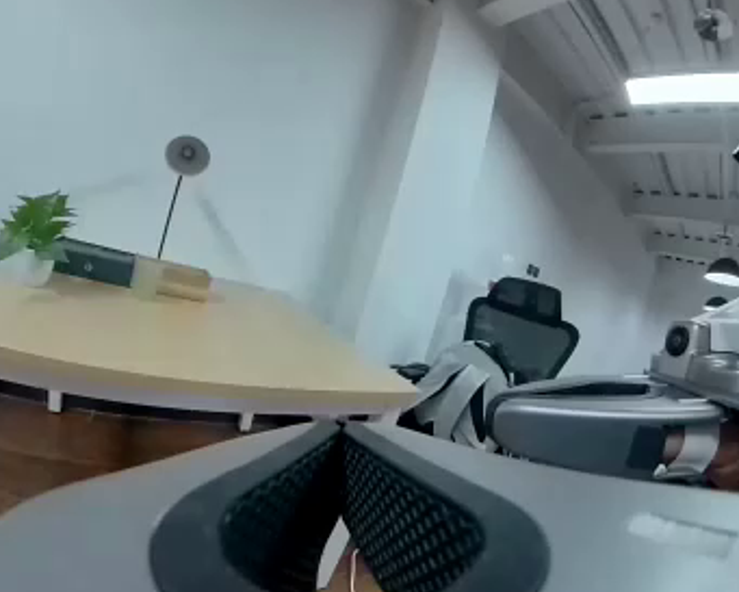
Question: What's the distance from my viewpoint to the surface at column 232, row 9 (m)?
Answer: 1.054

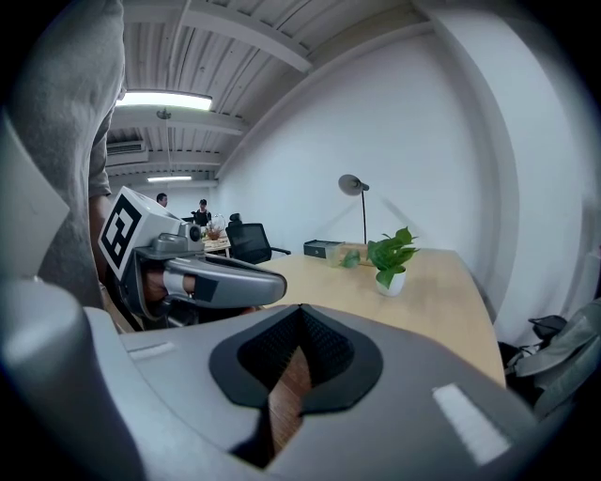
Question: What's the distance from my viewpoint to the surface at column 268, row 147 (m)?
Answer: 1.882

